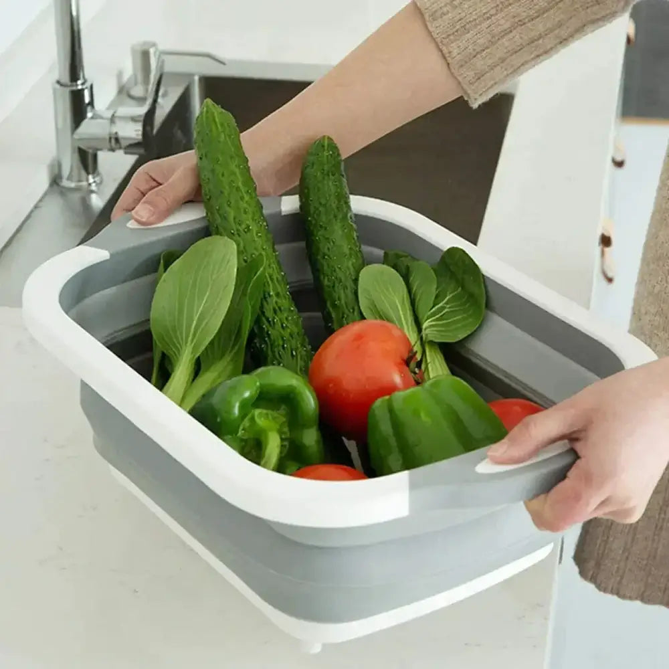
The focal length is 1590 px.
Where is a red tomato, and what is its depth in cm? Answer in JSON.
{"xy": [360, 372], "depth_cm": 99.3}
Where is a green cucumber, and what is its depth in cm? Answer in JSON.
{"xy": [249, 237], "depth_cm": 108.5}
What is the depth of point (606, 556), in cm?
127.4
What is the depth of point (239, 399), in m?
0.938
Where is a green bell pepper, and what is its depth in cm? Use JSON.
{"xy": [429, 425], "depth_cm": 94.3}
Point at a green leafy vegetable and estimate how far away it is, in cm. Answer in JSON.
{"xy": [192, 306], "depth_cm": 102.1}
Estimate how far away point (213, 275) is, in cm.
102.7
